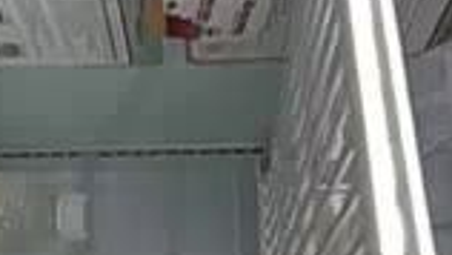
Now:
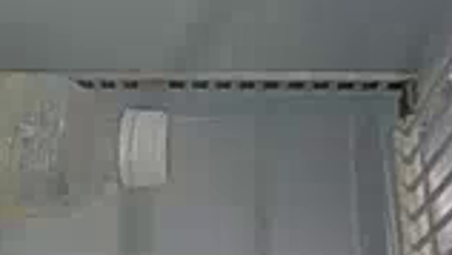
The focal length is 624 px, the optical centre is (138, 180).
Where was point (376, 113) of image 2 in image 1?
[244, 170]
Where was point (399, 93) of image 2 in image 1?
[259, 156]
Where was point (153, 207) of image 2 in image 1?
[94, 243]
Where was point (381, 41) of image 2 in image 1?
[239, 125]
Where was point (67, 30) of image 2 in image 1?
[25, 124]
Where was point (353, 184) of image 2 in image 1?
[234, 219]
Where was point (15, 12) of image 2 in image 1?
out of view
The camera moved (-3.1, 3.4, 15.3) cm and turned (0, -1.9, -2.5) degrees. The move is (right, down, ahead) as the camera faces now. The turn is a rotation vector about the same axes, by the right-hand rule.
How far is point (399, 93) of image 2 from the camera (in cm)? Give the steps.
Match in image 1: (259, 156)
Lens distortion: small
With the camera's turn undone = (259, 156) rotated by (0, 1.9, 2.5) degrees = (282, 162)
Parallax in x = 282 − 399 = -117 px
Pixels from centre = 282 − 138 = 144 px
Depth = (focal length × move right − pixels from centre × move ahead) ÷ parallax = (624 × (-3.1) − 144 × 15.3) ÷ (-117) = (-1934.4 − 2203.2) ÷ (-117) = -4137.6 ÷ (-117) = 35.4 cm
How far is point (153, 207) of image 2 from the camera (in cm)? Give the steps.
Match in image 1: (94, 243)
Lens distortion: small
With the camera's turn undone = (94, 243) rotated by (0, 1.9, 2.5) degrees = (112, 241)
Parallax in x = 112 − 153 = -41 px
Pixels from centre = 112 − 138 = -26 px
Depth = (focal length × move right − pixels from centre × move ahead) ÷ parallax = (624 × (-3.1) − (-26) × 15.3) ÷ (-41) = (-1934.4 − (-397.8)) ÷ (-41) = -1536.6 ÷ (-41) = 37.5 cm
